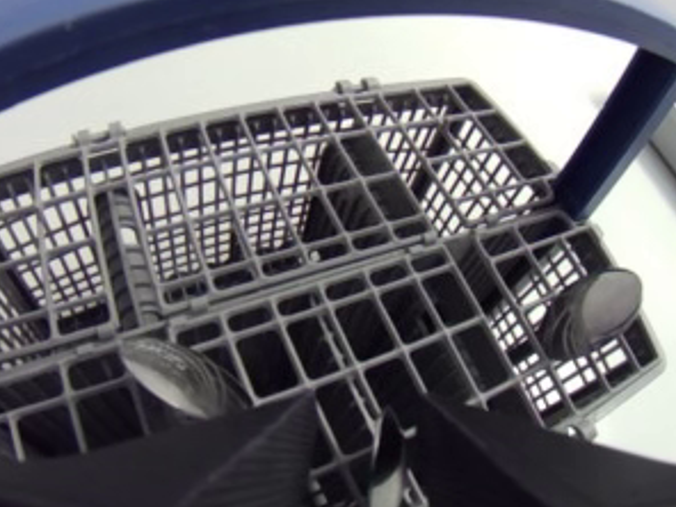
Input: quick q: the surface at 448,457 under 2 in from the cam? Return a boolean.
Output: False
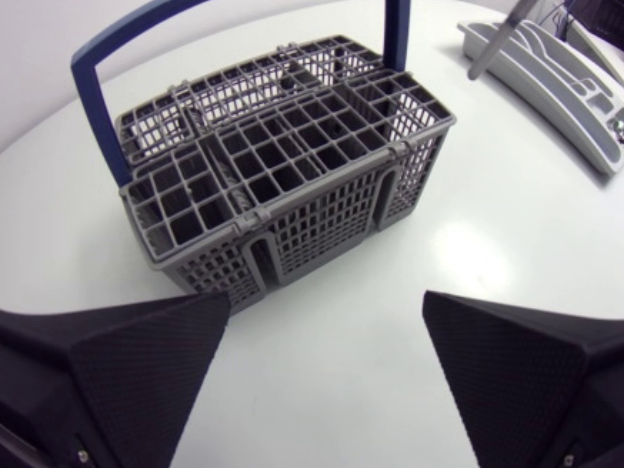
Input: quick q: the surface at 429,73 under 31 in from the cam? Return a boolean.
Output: True
